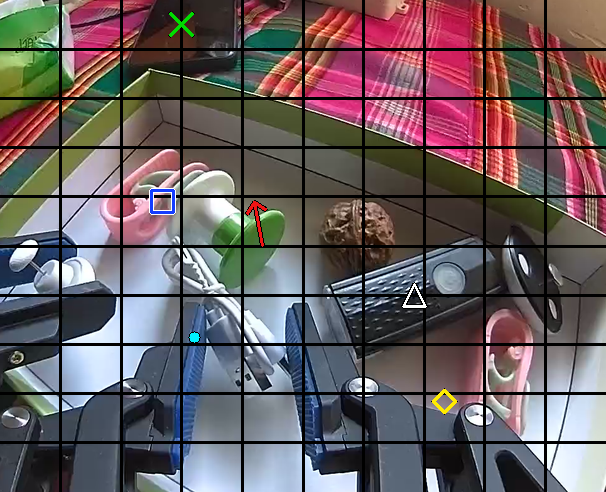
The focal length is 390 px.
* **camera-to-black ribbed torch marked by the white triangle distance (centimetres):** 12.5
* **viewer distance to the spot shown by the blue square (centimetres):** 15.0
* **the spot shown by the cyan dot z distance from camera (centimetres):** 10.0
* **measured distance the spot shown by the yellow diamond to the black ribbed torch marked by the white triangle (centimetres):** 4.3
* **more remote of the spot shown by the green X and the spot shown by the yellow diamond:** spot shown by the green X
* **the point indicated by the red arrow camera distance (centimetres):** 16.9
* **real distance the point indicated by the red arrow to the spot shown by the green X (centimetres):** 17.7
